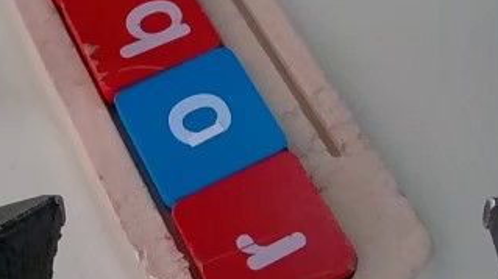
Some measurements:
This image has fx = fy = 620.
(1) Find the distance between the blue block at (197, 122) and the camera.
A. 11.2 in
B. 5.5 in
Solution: B
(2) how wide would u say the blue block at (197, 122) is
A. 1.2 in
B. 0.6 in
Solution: A
